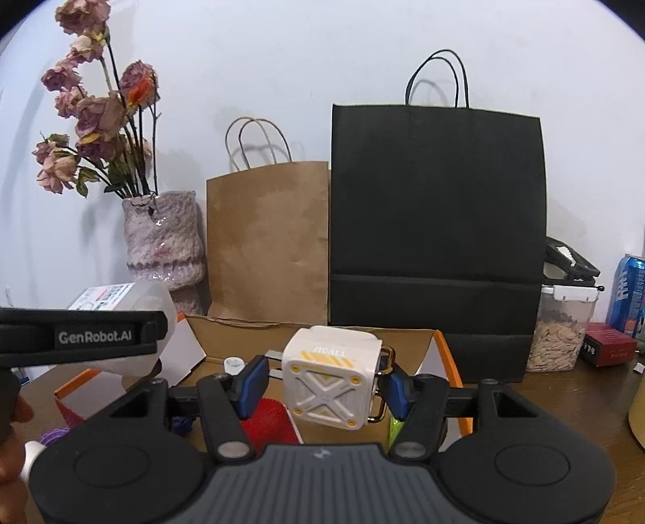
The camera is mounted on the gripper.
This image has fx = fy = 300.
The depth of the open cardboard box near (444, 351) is 0.271 m.
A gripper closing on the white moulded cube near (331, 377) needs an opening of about 0.039 m.
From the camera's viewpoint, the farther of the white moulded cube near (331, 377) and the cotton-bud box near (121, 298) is the cotton-bud box.
